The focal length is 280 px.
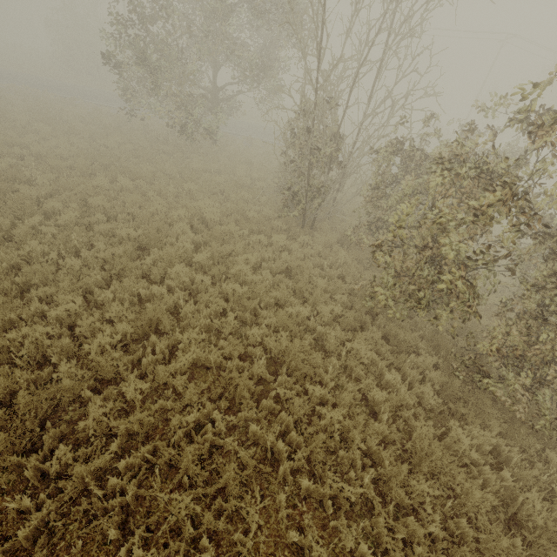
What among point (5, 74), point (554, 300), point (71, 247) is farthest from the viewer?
point (5, 74)

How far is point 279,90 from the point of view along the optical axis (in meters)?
7.07

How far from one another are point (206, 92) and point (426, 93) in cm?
1458

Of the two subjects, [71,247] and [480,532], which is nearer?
[480,532]

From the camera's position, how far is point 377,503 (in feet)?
13.3

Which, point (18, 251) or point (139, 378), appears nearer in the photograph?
point (139, 378)

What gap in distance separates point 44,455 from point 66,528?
38.5 inches

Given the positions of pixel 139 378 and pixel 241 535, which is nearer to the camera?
pixel 241 535

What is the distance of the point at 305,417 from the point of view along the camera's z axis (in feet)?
15.5

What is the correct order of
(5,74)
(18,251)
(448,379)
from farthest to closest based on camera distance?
(5,74) > (18,251) > (448,379)

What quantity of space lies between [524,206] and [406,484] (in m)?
4.82

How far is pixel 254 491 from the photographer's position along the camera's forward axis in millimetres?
4109

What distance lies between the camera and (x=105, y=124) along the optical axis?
1794 cm

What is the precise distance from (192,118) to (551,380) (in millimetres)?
16296

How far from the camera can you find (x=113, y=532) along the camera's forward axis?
3.25 m

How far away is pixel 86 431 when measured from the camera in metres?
4.15

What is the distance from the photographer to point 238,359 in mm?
5379

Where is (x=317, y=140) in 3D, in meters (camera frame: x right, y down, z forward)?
(1.31, -4.65, 9.39)

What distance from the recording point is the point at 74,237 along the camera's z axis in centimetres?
750

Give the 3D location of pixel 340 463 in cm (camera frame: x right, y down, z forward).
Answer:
(104, 308, 463)

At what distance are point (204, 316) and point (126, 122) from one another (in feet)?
66.5

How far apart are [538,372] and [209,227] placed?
9319 mm

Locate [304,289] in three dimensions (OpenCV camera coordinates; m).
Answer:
(0.69, 0.29, 7.48)
